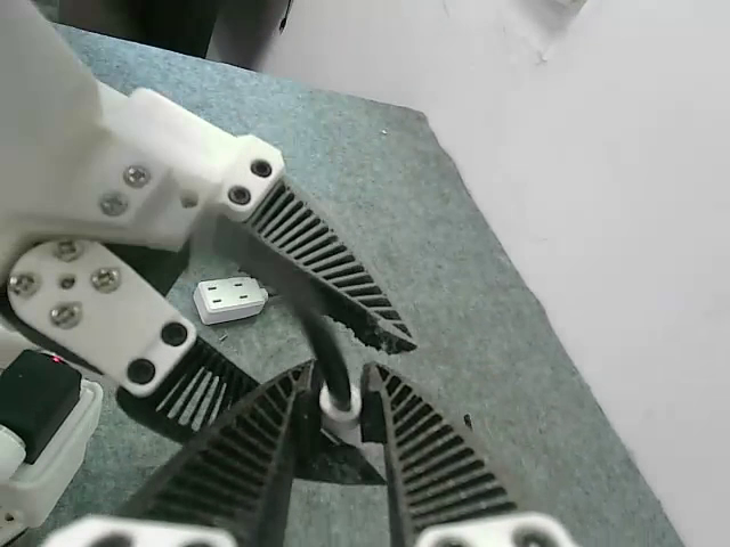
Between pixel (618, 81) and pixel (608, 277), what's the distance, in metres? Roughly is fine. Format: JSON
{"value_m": 0.21}

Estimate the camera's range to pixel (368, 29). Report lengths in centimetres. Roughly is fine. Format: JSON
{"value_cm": 96}

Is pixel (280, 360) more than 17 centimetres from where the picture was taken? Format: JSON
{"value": true}

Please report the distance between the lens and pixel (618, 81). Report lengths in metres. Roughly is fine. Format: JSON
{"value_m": 0.55}

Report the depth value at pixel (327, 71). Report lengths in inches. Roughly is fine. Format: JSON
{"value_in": 43}

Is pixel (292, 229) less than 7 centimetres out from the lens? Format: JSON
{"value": false}

